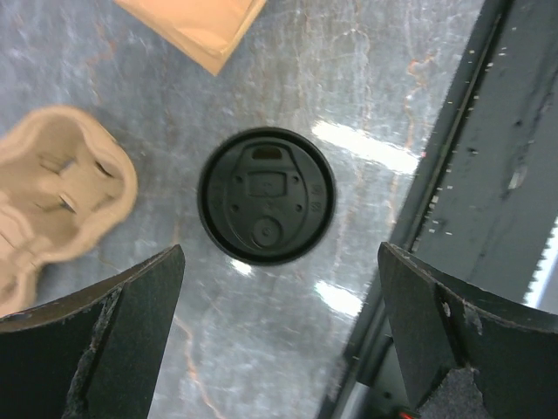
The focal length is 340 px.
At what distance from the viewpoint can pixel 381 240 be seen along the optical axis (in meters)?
0.31

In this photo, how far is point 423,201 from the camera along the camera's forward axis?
31.4 cm

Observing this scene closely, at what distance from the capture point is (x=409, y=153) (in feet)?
1.02

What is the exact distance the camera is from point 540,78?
1.020ft

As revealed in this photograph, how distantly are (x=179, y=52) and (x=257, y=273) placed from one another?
210 millimetres

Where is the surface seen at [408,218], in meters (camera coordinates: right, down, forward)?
(0.115, 0.007, 0.315)

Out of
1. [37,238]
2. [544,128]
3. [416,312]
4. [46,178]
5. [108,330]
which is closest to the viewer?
[108,330]

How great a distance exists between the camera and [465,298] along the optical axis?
0.09 m

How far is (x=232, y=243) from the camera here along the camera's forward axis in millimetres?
208

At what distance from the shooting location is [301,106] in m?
0.31

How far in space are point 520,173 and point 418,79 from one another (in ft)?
0.42

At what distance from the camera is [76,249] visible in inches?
10.14

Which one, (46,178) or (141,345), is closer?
(141,345)

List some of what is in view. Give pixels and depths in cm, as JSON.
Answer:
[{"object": "black lid", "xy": [266, 196], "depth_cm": 20.7}, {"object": "pulp cup carrier", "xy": [52, 183], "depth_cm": 29.3}]

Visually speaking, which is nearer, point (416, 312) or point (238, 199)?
point (416, 312)

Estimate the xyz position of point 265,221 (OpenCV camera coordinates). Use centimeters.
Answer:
(-1.1, 0.6, 20.8)

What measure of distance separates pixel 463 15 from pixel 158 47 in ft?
0.92

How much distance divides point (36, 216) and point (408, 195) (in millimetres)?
313
